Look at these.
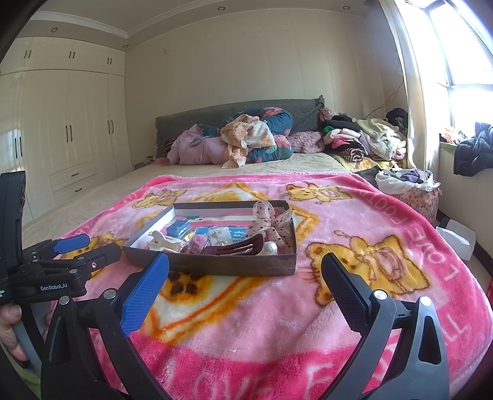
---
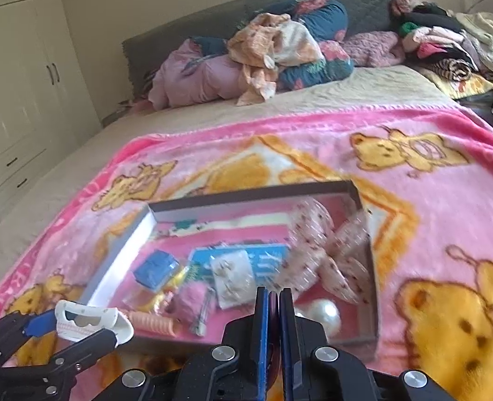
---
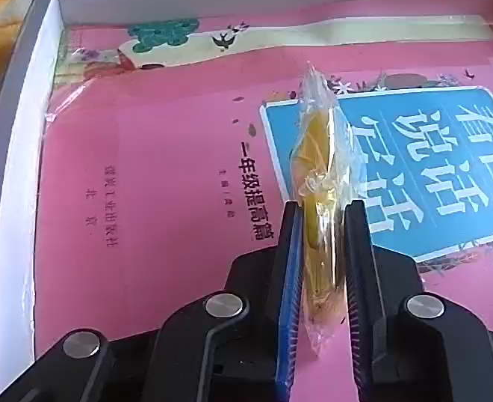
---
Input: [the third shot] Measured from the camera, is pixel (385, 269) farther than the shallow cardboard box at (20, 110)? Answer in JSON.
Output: {"answer": false}
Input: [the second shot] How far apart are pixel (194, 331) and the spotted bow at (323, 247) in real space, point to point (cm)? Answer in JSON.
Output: {"answer_cm": 14}
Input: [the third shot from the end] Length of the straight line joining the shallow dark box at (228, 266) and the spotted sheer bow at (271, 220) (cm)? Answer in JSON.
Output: {"answer_cm": 12}
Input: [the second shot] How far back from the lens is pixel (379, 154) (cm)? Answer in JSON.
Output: {"answer_cm": 45}
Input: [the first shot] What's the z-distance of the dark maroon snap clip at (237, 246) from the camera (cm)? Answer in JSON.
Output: {"answer_cm": 29}
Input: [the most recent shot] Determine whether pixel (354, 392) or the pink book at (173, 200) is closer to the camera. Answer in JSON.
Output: {"answer": "pixel (354, 392)"}
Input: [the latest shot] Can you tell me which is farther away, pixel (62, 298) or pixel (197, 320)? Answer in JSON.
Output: {"answer": "pixel (62, 298)"}
